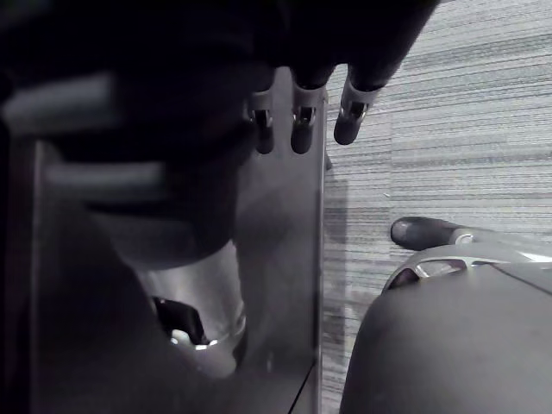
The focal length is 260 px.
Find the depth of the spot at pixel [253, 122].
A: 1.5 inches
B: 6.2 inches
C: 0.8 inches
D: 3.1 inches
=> B: 6.2 inches
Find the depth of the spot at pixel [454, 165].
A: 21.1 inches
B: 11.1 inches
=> A: 21.1 inches
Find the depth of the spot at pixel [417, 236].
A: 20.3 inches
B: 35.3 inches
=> A: 20.3 inches
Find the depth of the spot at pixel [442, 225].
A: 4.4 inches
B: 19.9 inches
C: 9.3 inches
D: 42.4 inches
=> B: 19.9 inches
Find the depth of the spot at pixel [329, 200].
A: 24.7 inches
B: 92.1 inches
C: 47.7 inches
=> A: 24.7 inches
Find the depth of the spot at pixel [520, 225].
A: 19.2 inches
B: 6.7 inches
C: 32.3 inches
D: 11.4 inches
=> A: 19.2 inches
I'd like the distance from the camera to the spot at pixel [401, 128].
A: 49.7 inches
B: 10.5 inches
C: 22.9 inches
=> C: 22.9 inches
